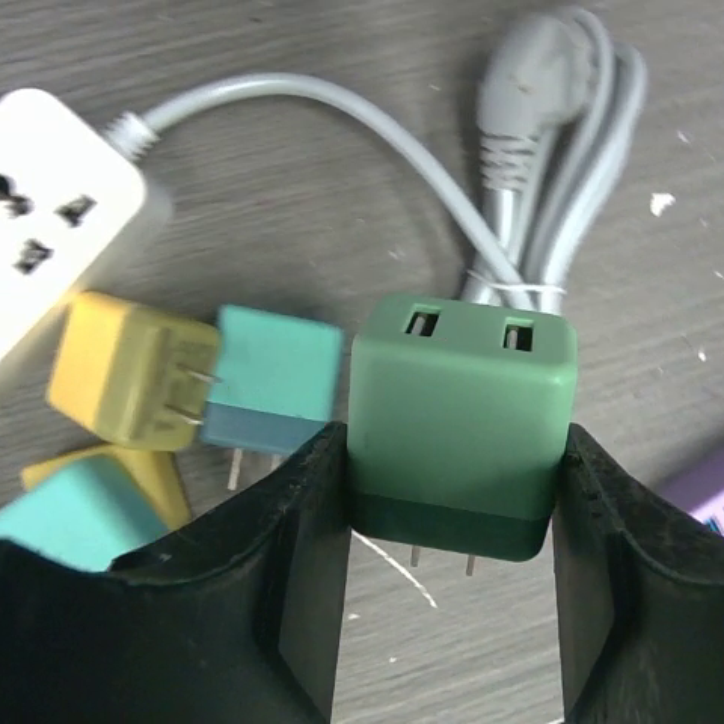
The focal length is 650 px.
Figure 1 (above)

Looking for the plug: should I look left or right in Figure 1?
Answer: left
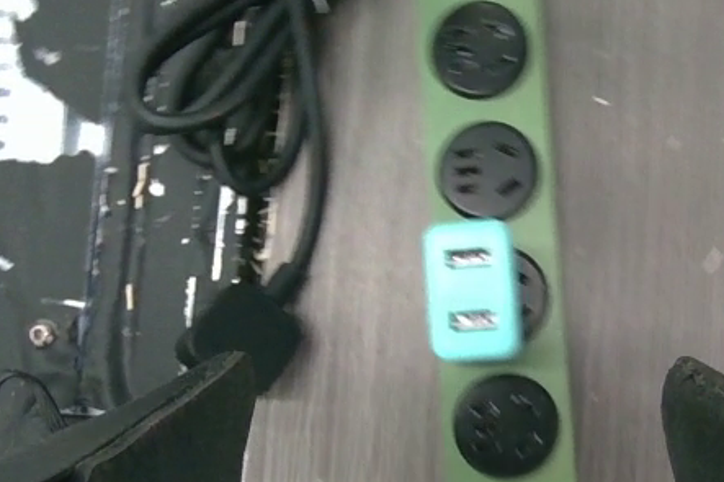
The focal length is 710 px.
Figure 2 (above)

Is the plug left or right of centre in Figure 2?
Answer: right
